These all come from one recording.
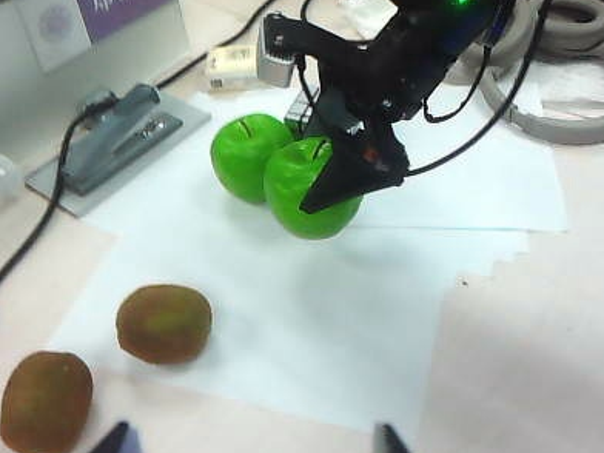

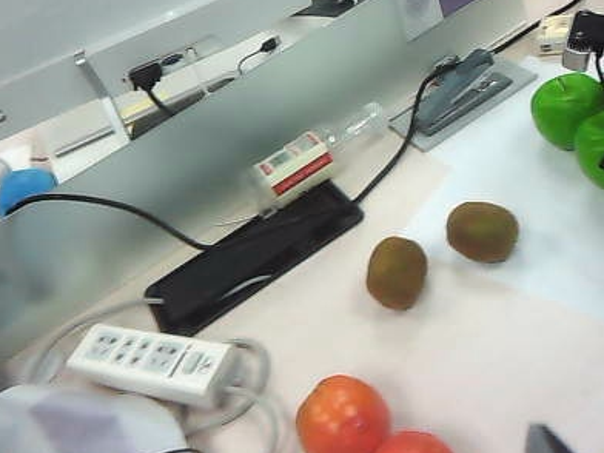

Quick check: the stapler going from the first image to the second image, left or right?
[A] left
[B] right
[B]
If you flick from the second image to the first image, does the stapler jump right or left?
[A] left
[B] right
[A]
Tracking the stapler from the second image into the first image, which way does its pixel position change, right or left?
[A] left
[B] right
[A]
